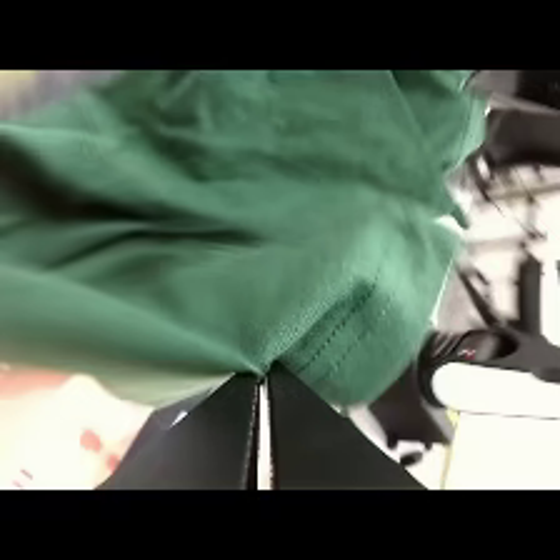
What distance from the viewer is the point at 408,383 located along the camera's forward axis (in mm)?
624

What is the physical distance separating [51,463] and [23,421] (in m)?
0.033

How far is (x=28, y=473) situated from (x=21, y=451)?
15mm

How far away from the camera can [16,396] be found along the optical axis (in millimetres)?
374

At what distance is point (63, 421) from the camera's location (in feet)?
1.296

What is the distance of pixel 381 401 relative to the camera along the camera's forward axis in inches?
25.96

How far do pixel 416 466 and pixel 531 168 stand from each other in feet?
4.384

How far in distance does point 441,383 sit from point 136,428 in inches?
12.81

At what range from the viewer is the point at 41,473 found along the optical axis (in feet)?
1.234

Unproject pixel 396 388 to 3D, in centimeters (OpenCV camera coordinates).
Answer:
(14.3, 10.5, 63.6)

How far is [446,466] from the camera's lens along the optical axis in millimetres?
796

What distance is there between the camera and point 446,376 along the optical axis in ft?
1.995

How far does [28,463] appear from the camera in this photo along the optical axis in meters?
0.371

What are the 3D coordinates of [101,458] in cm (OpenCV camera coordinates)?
(-11.0, 11.7, 41.3)

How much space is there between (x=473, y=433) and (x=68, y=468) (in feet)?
2.071

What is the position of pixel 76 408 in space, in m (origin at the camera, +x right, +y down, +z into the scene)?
(-0.124, 0.081, 0.404)

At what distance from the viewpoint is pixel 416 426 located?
660 mm
